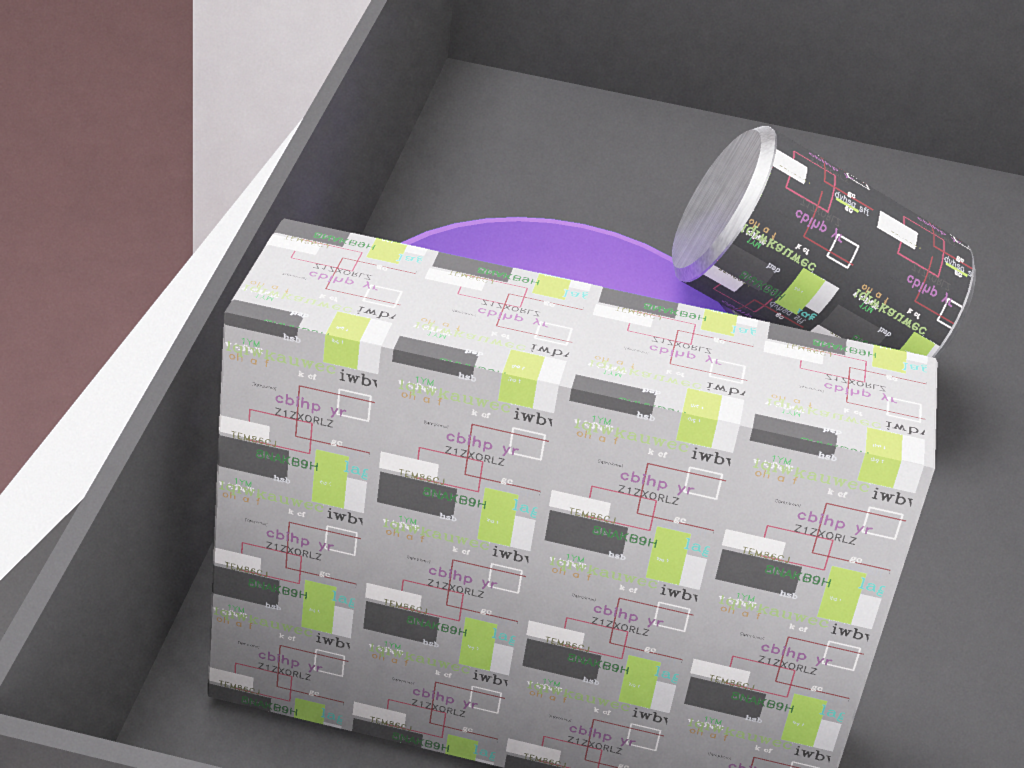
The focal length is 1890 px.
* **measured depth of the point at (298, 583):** 24.9 inches
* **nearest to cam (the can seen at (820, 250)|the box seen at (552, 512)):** the box
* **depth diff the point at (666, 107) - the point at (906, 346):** 9.5 inches
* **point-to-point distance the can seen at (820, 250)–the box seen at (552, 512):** 8.8 inches
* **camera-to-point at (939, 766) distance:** 27.2 inches
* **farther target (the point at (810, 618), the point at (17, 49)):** the point at (17, 49)
